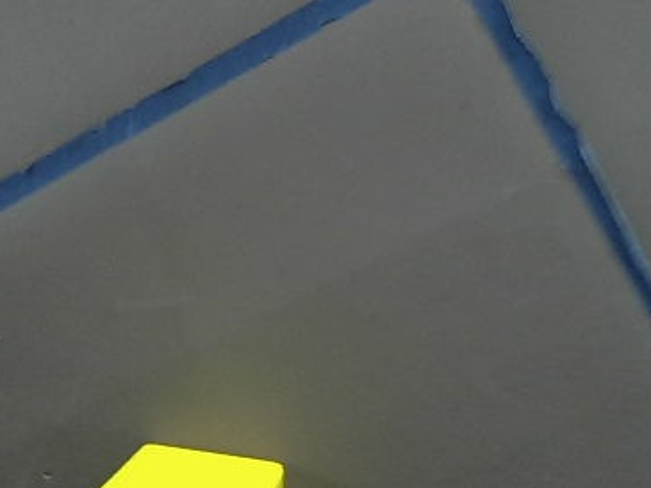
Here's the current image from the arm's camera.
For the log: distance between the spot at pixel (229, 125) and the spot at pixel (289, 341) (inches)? 3.0
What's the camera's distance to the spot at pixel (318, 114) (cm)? 27.6
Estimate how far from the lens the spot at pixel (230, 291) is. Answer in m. 0.282
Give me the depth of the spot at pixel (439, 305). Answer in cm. 27.6
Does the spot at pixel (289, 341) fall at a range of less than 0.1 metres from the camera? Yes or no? No
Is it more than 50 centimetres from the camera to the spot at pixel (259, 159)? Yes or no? No
